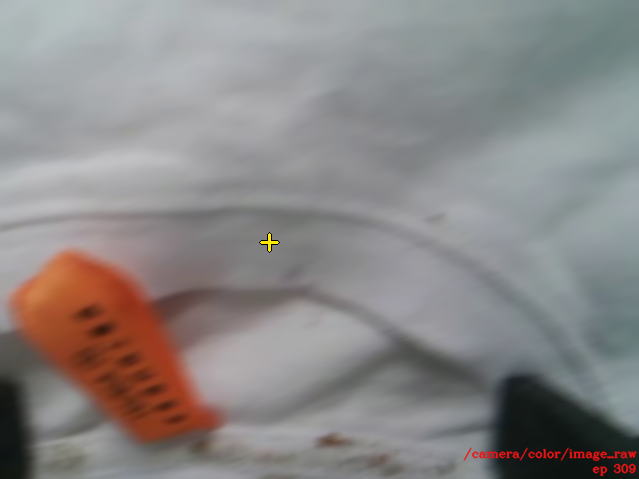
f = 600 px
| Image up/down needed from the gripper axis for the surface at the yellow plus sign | Up. |
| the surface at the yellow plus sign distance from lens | 103 mm. |
